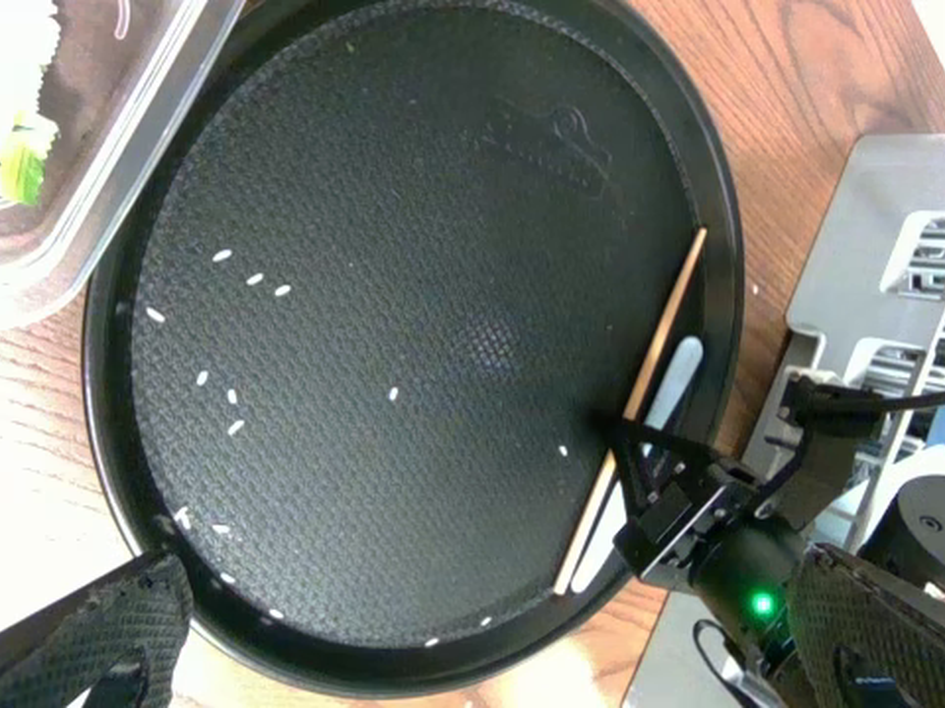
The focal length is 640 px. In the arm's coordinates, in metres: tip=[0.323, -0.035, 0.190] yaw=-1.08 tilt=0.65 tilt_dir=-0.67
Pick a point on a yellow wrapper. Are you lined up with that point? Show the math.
Yellow wrapper: at (26, 168)
Where the gripper would land if it went straight down: (206, 353)
Gap right in the image ≈ -0.051 m
Gap up in the image ≈ 0.067 m
Image right, in the arm's axes = (cos(yaw), sin(yaw)) = (cos(-1.08), sin(-1.08)) = (0.471, -0.882)
Image up, in the arm's axes = (-sin(yaw), cos(yaw)) = (0.882, 0.471)
Move = gap right * image right + gap up * image up = -0.051 * (0.471, -0.882) + 0.067 * (0.882, 0.471) = (0.035, 0.077) m
Target = tip + move = (0.323, -0.035) + (0.035, 0.077) = (0.358, 0.042) m
Distance to move = sqrt(0.035^2 + 0.077^2) = 0.085 m
Lined up (within 0.02 m)? 0.085 >= 0.02, so no
